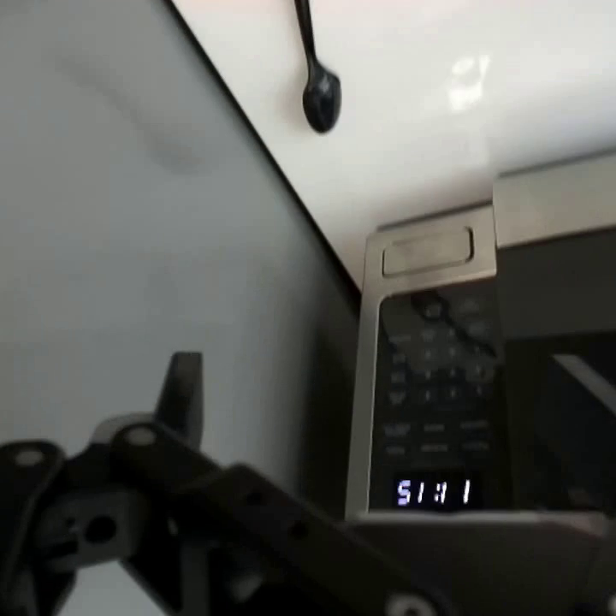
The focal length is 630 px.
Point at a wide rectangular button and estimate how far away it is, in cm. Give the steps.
Location: (435, 251)
Edges: (382, 263), (472, 243)
Apparent size = √((472 - 382)² + (263 - 243)²) = 92 px
Actual size ≈ 6.5 cm
Depth = focal length × actual size / apparent size = 630 × 6.5 / 92 = 44.5 cm
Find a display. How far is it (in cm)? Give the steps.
Location: (438, 490)
Edges: (394, 493), (481, 488)
Apparent size = √((481 - 394)² + (493 - 488)²) = 87 px
Actual size ≈ 4.9 cm
Depth = focal length × actual size / apparent size = 630 × 4.9 / 87 = 35.5 cm
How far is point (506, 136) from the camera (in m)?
0.430
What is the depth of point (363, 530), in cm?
9.2
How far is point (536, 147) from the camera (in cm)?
43.3
